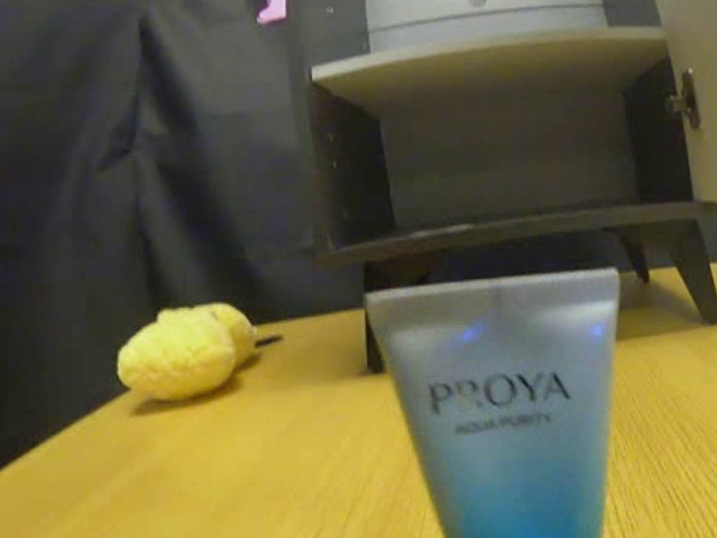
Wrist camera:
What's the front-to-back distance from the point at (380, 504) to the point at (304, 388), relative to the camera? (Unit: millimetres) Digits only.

253

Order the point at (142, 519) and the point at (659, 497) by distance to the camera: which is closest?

point at (659, 497)

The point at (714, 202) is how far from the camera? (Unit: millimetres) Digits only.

349

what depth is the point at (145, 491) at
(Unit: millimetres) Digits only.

322

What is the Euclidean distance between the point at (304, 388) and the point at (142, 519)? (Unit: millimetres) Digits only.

241

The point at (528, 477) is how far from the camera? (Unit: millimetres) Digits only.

88

